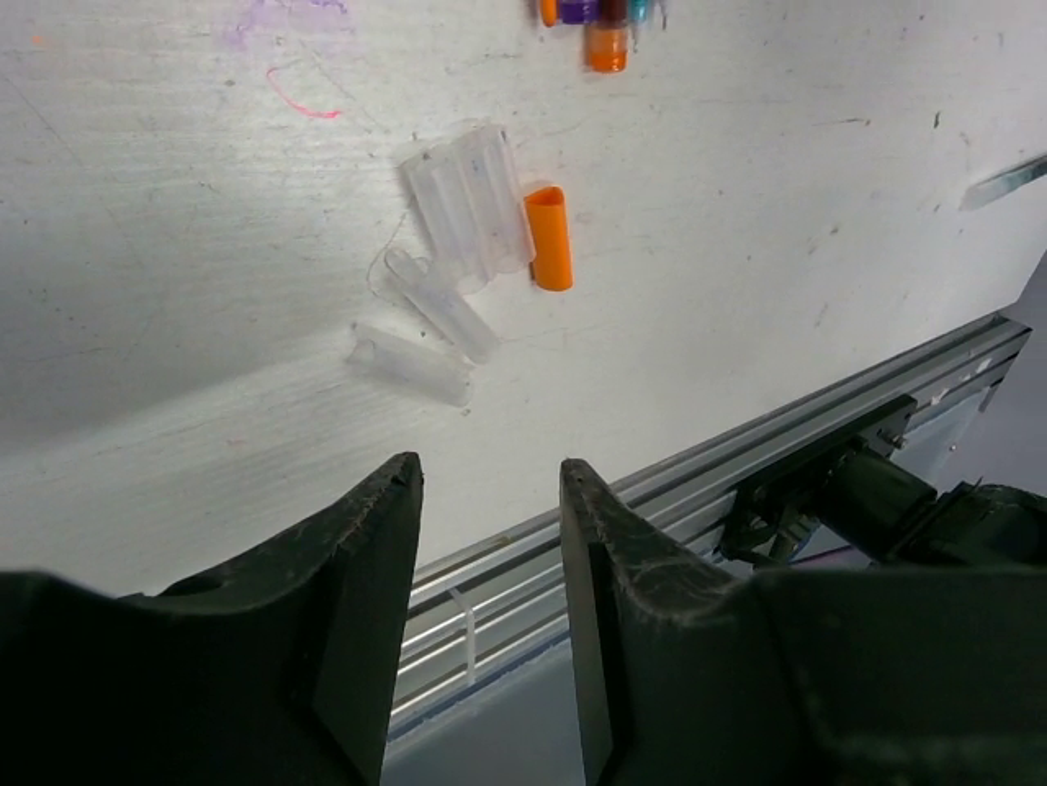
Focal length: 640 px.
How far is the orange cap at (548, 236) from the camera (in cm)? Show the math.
Real span ≈ 3.1 cm
Opposite edges: (543, 189), (554, 290)
Span in the image = √((554 − 543)² + (290 − 189)²) = 102 px
Distance = focal length × real span ÷ span in the image = 640 × 3.1 ÷ 102 = 19.5 cm
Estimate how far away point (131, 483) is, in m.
0.165
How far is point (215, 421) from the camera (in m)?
0.169
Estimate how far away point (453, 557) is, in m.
0.263
